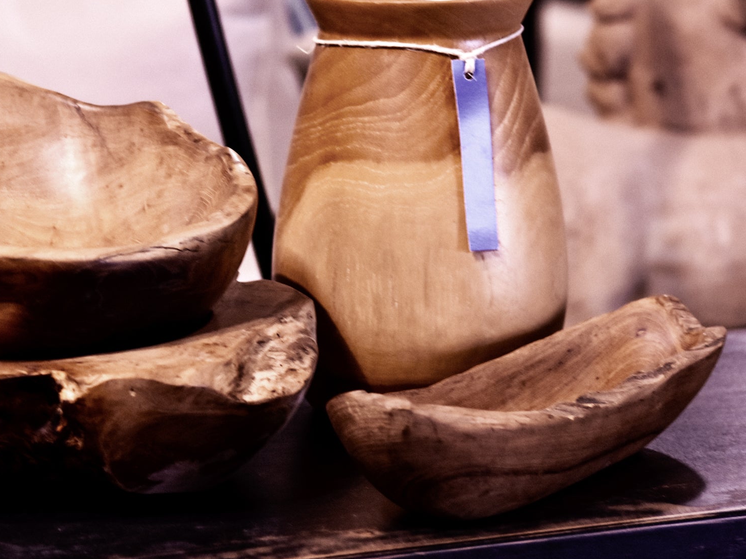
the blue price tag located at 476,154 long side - 111 millimeters
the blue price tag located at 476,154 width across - 17 millimeters
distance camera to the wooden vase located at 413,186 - 983 millimeters
